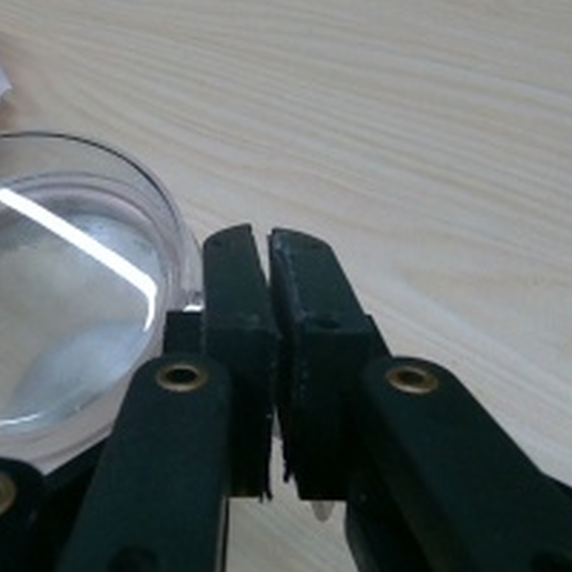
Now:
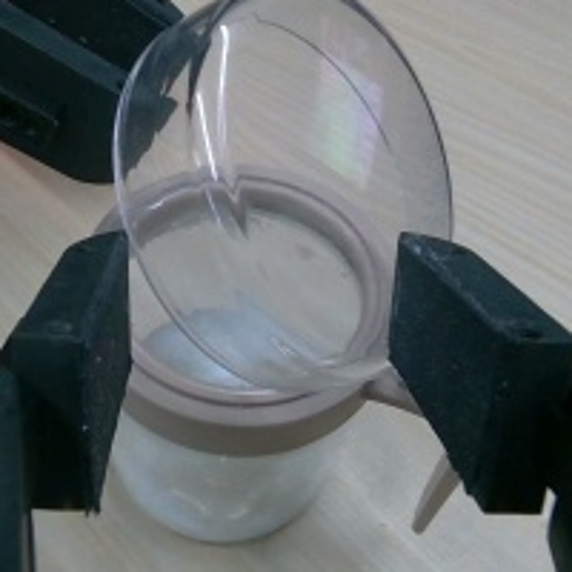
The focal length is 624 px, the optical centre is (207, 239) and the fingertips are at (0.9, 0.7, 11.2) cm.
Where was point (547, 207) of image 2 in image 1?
[460, 117]
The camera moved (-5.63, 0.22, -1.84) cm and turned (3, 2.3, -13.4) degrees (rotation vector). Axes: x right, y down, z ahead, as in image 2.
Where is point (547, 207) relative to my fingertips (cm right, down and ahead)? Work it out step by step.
In image 1: (460, 117)
Lens distortion: small
With the camera's turn undone = (460, 117) rotated by (-3, -2.3, 13.4) degrees = (447, 209)
Disparity in x = 447 - 547 = -100 px
Pixels from centre = 447 - 207 = 240 px
Depth = (focal length · move right - pixels from centre · move ahead) / disparity = (624 · (-5.63) - 240 · (-1.84)) / (-100) = (-3513.12 - (-441.6)) / (-100) = -3071.52 / (-100) = 30.7 cm
Right of the camera ≈ 16.9 cm
Down from the camera ≈ -1.6 cm
Offset = (right, down, depth) - fingertips = (16.9, -1.6, 30.7) - (0.9, 0.7, 11.2) = (16.0, -2.3, 19.5) cm
Between the fingers? no
